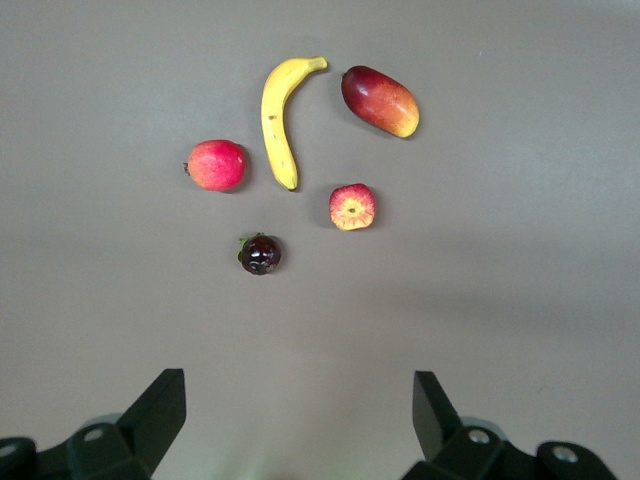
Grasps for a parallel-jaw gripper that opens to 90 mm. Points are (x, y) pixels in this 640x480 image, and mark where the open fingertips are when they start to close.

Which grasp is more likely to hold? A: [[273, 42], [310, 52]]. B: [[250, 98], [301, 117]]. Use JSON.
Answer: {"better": "B", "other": "misses"}

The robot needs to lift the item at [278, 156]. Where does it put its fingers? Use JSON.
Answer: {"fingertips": [[257, 114], [293, 123]]}

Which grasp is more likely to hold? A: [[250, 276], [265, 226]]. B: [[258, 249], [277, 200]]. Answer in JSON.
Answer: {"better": "A", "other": "finger_hits_object"}

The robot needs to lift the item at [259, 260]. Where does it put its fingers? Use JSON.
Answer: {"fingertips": [[244, 234], [279, 271]]}

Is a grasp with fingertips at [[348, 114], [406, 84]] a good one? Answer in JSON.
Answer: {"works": true}

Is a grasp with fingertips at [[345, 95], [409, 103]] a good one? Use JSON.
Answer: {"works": false, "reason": "too_narrow"}

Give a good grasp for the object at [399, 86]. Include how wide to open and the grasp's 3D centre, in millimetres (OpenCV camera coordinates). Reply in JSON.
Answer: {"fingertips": [[365, 130], [392, 72]], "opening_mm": 85, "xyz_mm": [78, -199, 541]}

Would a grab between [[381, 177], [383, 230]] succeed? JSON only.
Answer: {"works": false, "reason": "slips"}

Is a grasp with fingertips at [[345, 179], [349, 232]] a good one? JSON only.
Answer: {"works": true}

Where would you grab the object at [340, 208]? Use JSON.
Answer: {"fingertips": [[323, 206], [381, 204]]}

